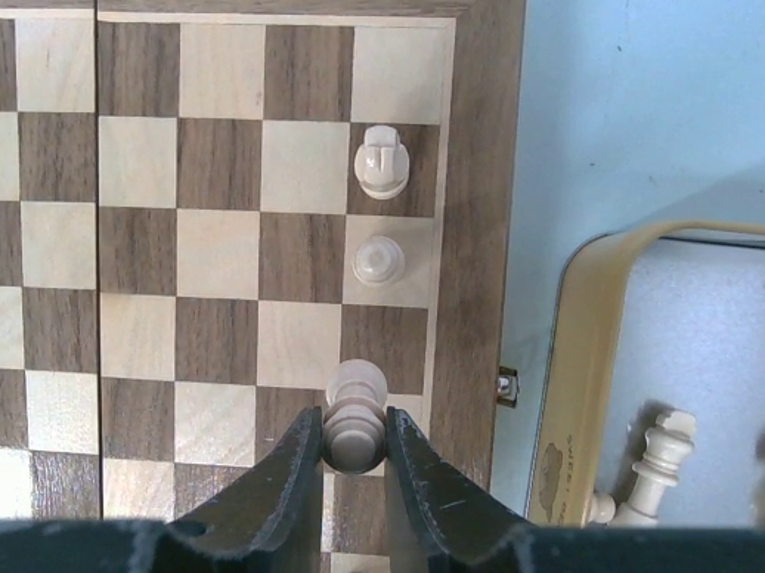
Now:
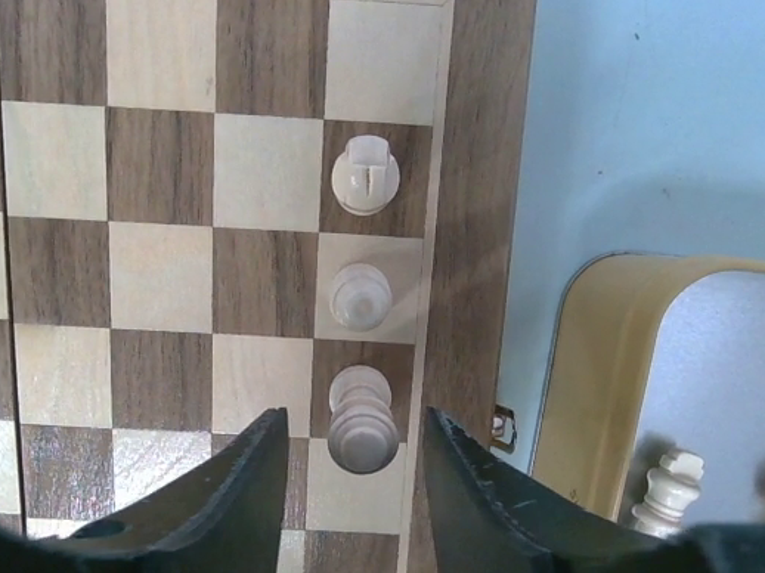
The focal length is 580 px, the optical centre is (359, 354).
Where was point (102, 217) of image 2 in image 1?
[172, 205]
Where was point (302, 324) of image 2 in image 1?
[332, 291]
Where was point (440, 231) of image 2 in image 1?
[448, 211]
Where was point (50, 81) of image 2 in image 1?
[136, 100]
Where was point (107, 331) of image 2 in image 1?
[173, 299]
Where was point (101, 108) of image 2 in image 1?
[173, 119]
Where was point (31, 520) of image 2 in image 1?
[107, 460]
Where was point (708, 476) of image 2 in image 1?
[703, 434]
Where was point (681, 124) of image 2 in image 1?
[663, 121]
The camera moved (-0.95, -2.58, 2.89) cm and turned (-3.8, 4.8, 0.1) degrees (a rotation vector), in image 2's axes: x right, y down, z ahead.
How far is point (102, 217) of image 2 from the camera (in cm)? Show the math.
Match in image 1: (172, 205)
Lens distortion: small
Without the rotation = (172, 205) rotated by (3.8, -4.8, -0.1) degrees = (112, 158)
Disparity in y = 158 - 217 = -59 px
Pixels from centre = 158 - 354 = -196 px
Depth = (focal length * move down - pixels from centre * move ahead) / disparity = (580 * (-2.58) - (-196) * 2.89) / (-59) = (-1496.4 - (-566.44)) / (-59) = -929.96 / (-59) = 15.8 cm
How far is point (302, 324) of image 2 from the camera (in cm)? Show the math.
Match in image 1: (332, 291)
Lens distortion: small
Without the rotation = (332, 291) rotated by (3.8, -4.8, -0.1) degrees = (282, 251)
Disparity in y = 251 - 324 = -73 px
Pixels from centre = 251 - 354 = -103 px
Depth = (focal length * move down - pixels from centre * move ahead) / disparity = (580 * (-2.58) - (-103) * 2.89) / (-73) = (-1496.4 - (-297.67)) / (-73) = -1198.73 / (-73) = 16.4 cm
